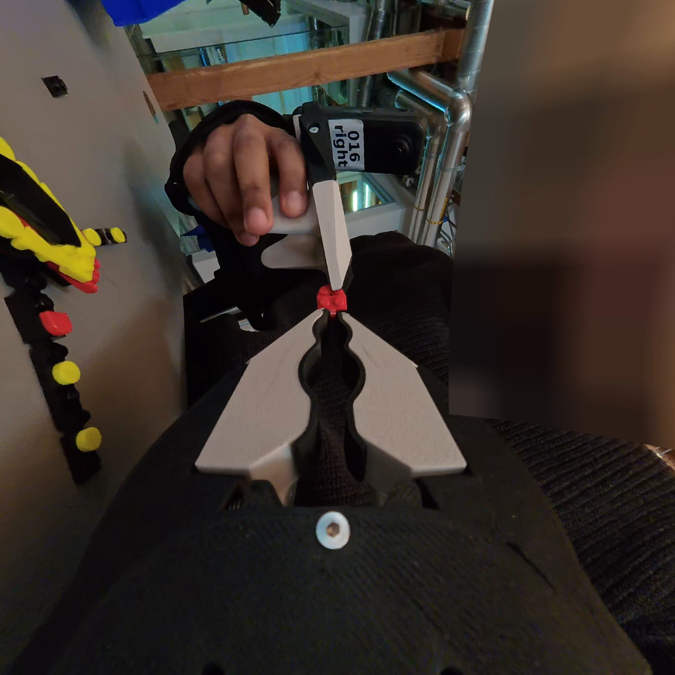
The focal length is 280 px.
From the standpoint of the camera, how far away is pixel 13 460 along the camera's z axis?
7.8cm

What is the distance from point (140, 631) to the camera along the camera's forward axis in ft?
0.130

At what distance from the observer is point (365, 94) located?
10.704 feet

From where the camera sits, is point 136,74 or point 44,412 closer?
point 44,412

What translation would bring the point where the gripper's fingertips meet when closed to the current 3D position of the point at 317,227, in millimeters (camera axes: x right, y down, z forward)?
(-12, -51, 16)

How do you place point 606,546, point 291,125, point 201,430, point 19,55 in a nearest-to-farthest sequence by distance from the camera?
point 201,430 < point 19,55 < point 606,546 < point 291,125

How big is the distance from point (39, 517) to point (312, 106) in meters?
0.236

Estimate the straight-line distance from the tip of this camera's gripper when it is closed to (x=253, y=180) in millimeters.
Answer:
98

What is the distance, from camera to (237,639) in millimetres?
39

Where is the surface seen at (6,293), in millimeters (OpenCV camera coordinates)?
(-107, -14, 91)

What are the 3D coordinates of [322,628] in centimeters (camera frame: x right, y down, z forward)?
(-0.2, 4.1, 4.0)

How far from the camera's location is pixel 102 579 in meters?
0.047

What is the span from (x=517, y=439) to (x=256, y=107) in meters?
0.312

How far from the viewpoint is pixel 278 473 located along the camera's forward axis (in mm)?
67

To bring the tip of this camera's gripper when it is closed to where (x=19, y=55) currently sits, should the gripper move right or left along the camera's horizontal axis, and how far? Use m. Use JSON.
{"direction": "left", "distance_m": 0.155}

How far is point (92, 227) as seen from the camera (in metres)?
0.152

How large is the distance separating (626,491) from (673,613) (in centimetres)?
6.2

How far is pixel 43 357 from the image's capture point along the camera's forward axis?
9.3 centimetres

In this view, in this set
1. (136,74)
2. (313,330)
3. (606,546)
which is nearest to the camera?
(313,330)

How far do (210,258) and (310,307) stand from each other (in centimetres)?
290.6

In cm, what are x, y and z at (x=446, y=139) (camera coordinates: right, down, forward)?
(88.4, -160.8, 229.5)

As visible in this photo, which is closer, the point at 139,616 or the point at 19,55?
the point at 139,616

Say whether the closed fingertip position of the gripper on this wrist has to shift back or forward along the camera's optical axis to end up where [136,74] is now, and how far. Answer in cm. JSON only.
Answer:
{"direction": "forward", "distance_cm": 20.1}

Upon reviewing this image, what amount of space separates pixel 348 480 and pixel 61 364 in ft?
0.530

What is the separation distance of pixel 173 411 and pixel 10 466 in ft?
0.324

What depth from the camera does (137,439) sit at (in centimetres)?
13.3

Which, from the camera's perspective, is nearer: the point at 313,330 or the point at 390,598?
the point at 390,598
